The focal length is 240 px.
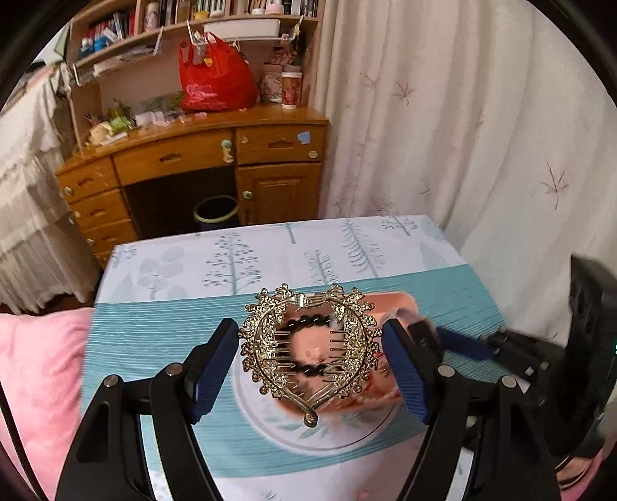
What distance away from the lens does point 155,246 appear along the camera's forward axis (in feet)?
1.157

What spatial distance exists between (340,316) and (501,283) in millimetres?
385

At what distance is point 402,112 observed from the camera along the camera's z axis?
1.558ft

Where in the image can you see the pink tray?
[401, 305]

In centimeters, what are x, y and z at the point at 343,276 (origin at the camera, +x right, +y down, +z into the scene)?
(5.4, 2.2, 34.6)

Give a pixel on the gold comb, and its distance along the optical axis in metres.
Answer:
(307, 347), 0.264 metres

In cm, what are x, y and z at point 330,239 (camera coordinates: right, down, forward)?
(4.0, -3.6, 39.9)

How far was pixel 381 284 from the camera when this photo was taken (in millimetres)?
340

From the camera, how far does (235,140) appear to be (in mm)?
741

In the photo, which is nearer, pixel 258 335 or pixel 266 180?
pixel 258 335

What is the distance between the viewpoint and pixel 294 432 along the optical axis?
19.6 centimetres

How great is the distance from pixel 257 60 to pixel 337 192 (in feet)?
2.811

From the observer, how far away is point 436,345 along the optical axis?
0.508ft

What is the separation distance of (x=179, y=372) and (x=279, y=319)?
0.190 feet

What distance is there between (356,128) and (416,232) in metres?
0.407

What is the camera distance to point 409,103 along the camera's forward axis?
0.457 meters

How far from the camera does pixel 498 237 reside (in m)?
0.314

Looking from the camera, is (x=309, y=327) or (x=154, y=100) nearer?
(x=309, y=327)
